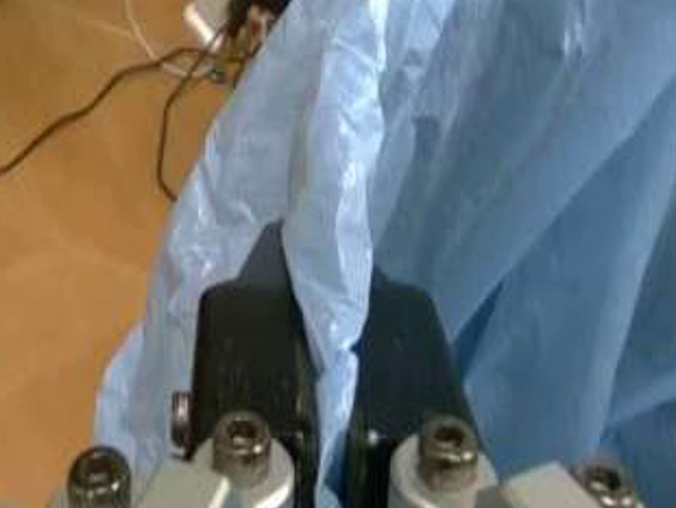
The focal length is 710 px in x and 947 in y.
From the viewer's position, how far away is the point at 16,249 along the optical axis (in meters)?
1.013

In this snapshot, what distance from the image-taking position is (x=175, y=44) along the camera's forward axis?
1333mm

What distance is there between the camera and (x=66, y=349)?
975mm

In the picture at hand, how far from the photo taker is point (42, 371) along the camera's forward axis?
37.23 inches

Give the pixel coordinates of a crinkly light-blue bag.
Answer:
(644, 134)

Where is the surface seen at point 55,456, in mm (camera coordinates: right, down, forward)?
(-376, 203, 900)

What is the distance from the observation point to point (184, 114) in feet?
4.143

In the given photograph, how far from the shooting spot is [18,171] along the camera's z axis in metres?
1.074

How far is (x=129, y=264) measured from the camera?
1078mm

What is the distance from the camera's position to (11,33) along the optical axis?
1.191 metres
